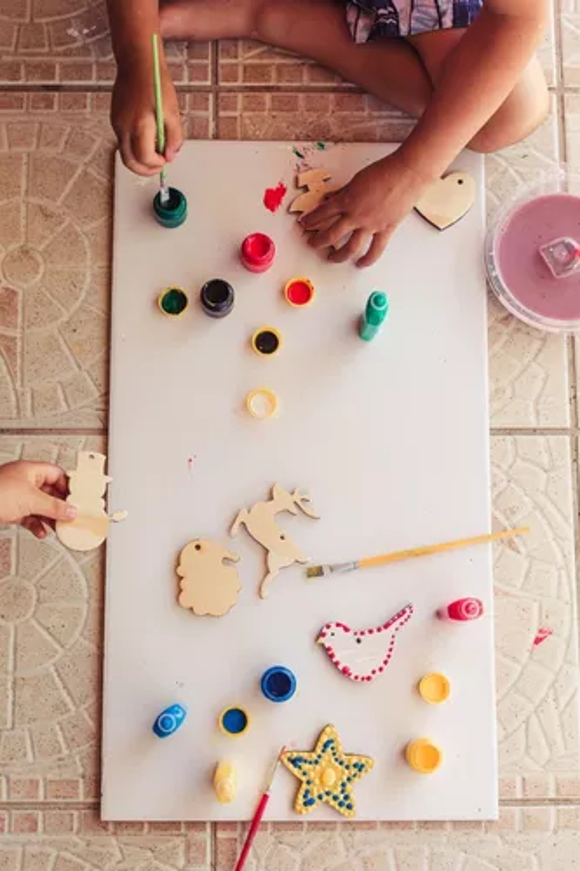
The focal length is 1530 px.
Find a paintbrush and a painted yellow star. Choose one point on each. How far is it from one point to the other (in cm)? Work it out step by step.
Paintbrush: at (411, 553), depth ≈ 124.6 cm
Painted yellow star: at (326, 774), depth ≈ 122.6 cm
Difference in the image plane ≈ 18.9 cm
Depth difference = 124.6 − 122.6 = 2.0 cm
Straight-line distance = √(difference in the image plane² + depth difference²) = √(18.9² + 2.0²) = 19.0 cm
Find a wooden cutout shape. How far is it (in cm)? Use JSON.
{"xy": [272, 532], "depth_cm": 124.5}
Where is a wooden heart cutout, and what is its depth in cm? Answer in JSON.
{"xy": [448, 201], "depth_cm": 128.3}
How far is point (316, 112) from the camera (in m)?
1.31
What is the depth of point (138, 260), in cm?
127.6
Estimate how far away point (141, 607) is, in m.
1.24
